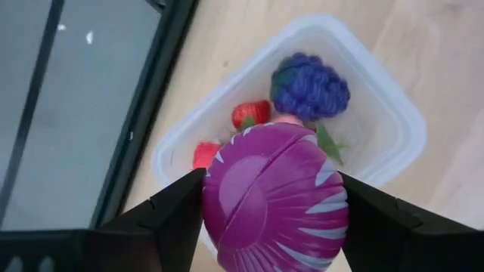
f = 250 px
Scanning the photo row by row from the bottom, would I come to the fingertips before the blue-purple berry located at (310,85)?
Yes.
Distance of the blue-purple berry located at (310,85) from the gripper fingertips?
It's 8.6 centimetres.
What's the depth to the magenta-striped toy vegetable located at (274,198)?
About 7.5 centimetres from the camera.
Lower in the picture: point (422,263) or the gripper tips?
Point (422,263) is lower in the picture.
